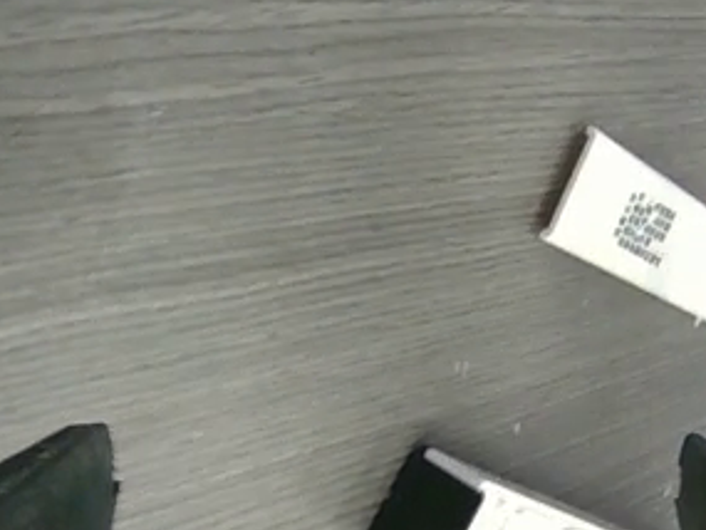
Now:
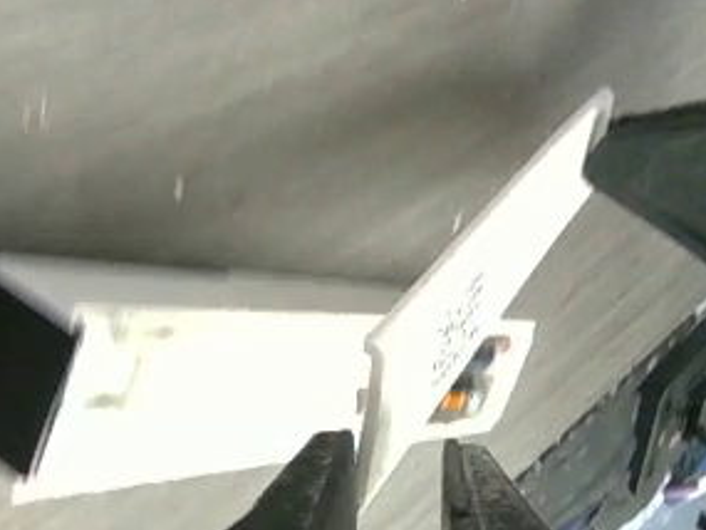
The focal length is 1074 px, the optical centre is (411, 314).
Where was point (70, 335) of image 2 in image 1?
[478, 495]
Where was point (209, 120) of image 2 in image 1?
[542, 386]
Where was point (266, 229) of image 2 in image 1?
[556, 466]
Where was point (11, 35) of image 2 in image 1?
[463, 320]
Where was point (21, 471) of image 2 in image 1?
out of view
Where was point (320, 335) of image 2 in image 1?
out of view
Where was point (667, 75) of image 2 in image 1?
out of view
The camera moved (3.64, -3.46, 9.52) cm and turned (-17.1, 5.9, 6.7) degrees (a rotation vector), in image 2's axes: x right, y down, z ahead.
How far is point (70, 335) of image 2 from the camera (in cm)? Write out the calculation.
Match in image 1: (478, 495)
Lens distortion: small
Corrected for the turn = (478, 495) rotated by (17.1, -5.9, -6.7) degrees = (368, 170)
Parallax in x = 368 - 70 = 298 px
Pixels from centre = 368 - 411 = -43 px
Depth = (focal length · move right - pixels from centre · move ahead) / parallax = (1074 · 3.64 - (-43) · 9.52) / 298 = (3909.36 - (-409.36)) / 298 = 4318.72 / 298 = 14.5 cm
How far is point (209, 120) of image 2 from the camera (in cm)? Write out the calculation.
Match in image 1: (542, 386)
Lens distortion: small
Corrected for the turn = (542, 386) rotated by (17.1, -5.9, -6.7) degrees = (421, 52)
Parallax in x = 421 - 209 = 212 px
Pixels from centre = 421 - 411 = 10 px
Depth = (focal length · move right - pixels from centre · move ahead) / parallax = (1074 · 3.64 - 10 · 9.52) / 212 = (3909.36 - 95.2) / 212 = 3814.16 / 212 = 18.0 cm
